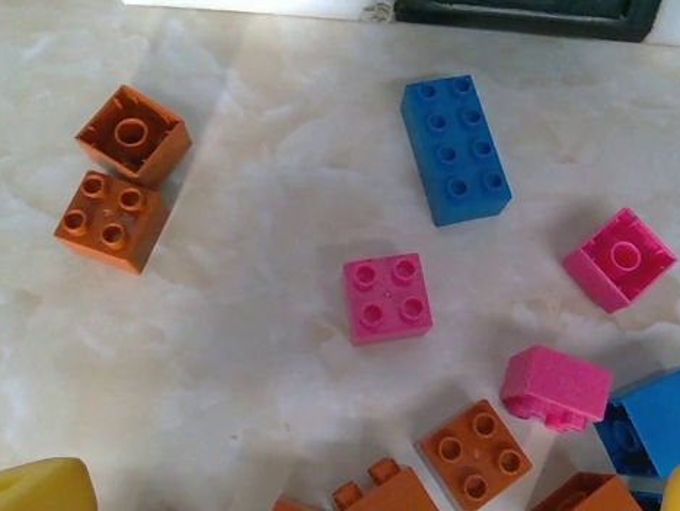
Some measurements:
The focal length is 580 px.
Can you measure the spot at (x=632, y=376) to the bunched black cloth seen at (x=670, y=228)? I don't see any bunched black cloth in this image.
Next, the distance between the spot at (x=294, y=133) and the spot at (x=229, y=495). approximately 161 mm
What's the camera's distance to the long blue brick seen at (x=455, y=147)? approximately 247 mm
